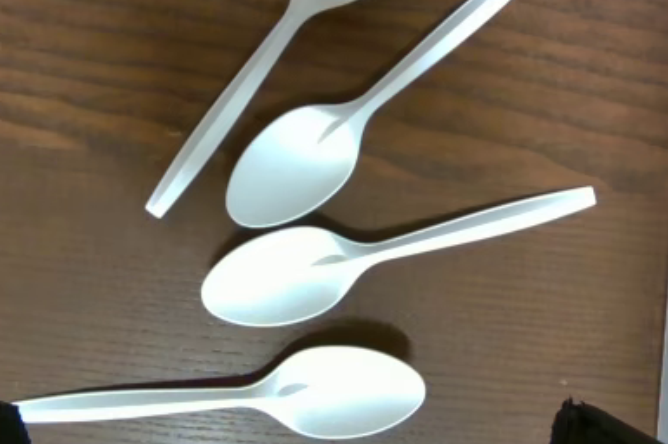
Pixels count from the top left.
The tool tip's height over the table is 138 millimeters.
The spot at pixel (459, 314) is 0 millimeters above the table.
